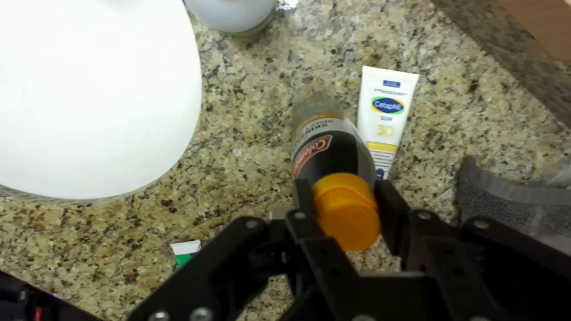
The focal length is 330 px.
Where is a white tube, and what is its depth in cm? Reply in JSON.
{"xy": [387, 85], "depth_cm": 34.2}
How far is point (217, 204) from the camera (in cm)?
38.6
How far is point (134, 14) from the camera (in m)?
0.316
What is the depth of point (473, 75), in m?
0.349
